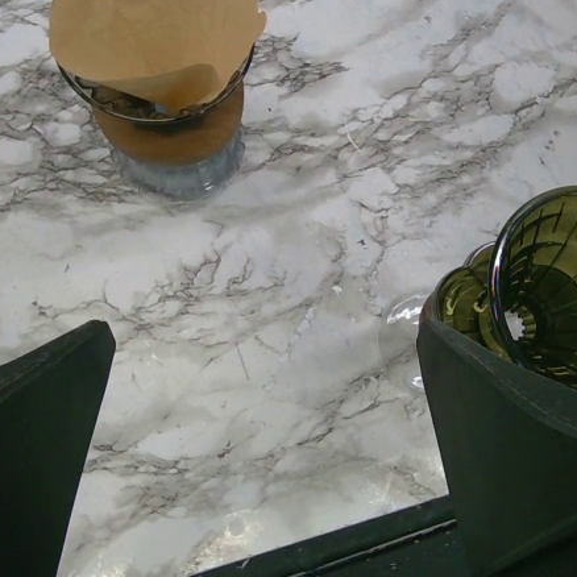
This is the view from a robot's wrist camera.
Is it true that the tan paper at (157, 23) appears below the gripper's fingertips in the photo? No.
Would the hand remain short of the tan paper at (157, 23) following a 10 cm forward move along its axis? Yes.
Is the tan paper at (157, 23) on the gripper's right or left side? To grasp the tan paper at (157, 23), the jaws have to slide left.
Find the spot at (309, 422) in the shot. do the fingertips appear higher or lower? In the shot, the fingertips appear higher than the spot at (309, 422).
